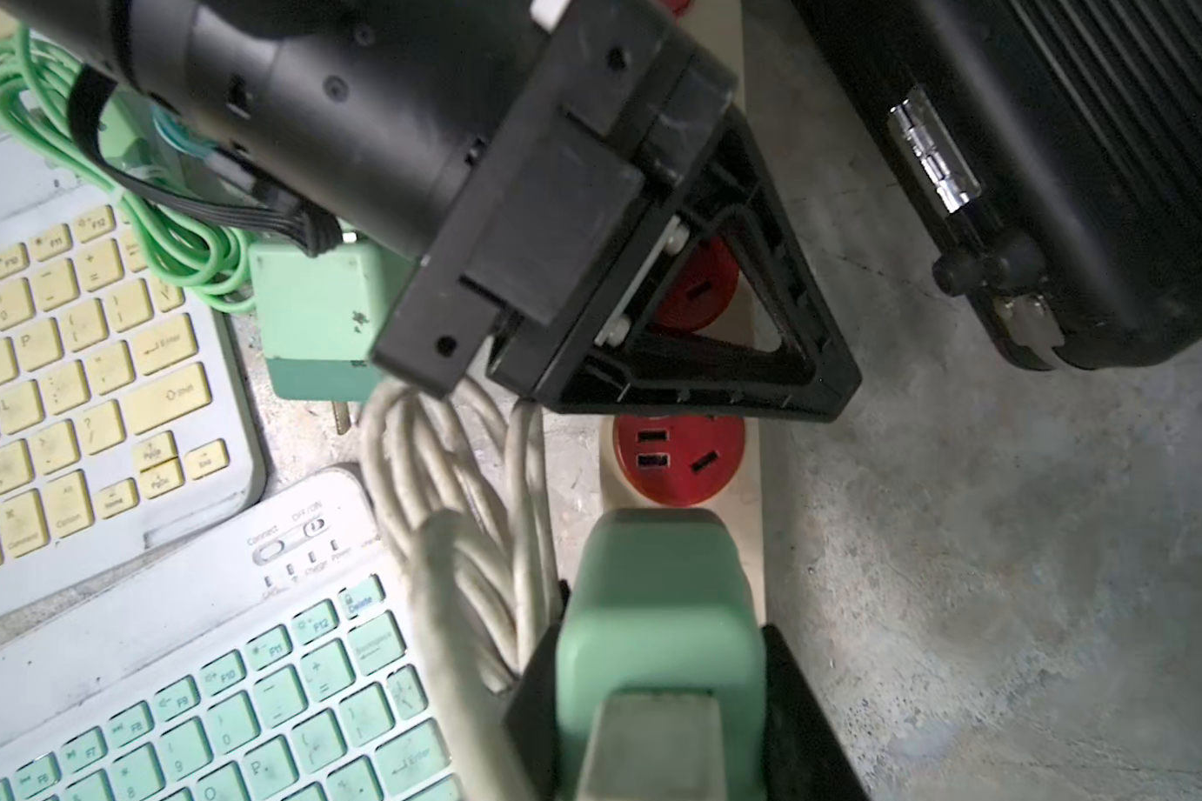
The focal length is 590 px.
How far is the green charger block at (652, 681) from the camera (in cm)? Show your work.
Physical span ~ 2.5 cm
Opposite edges: (557, 681), (765, 682)
Apparent span = sqrt((765 - 557)**2 + (682 - 681)**2) = 208 px
Distance = focal length * physical span / apparent span = 590 * 2.5 / 208 = 7.1 cm
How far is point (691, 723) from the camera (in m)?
0.065
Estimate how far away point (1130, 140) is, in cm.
13.7
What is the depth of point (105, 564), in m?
0.196
